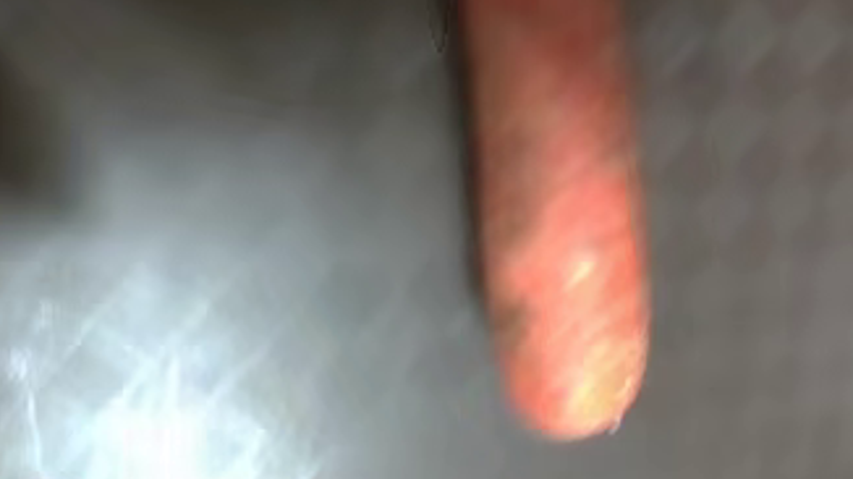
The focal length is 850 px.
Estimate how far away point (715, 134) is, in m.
0.174
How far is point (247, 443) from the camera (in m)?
0.156
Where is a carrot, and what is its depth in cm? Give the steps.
Location: (558, 195)
Edge pixels: (471, 102), (627, 86)
Apparent size = sqrt((627 - 471)^2 + (102 - 86)^2) = 157 px
Physical size: about 2.5 cm
Depth = focal length * physical size / apparent size = 850 * 2.5 / 157 = 13.5 cm
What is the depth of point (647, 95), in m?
0.164
